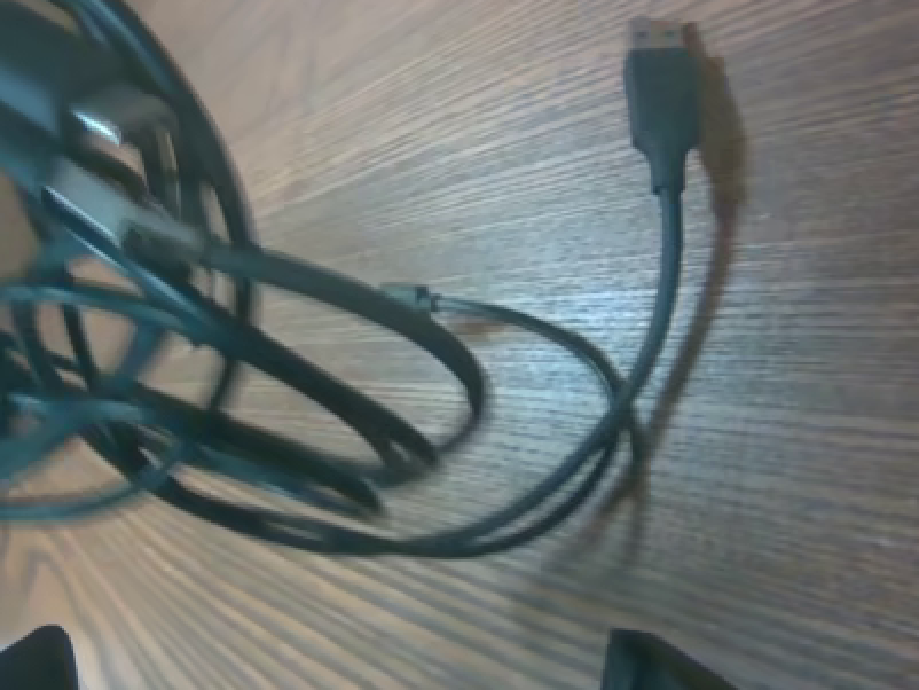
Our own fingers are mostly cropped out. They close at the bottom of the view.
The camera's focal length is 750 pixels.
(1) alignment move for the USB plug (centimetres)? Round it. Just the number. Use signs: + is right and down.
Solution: [+7, -7]
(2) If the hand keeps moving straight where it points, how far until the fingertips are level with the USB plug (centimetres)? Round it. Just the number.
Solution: 11
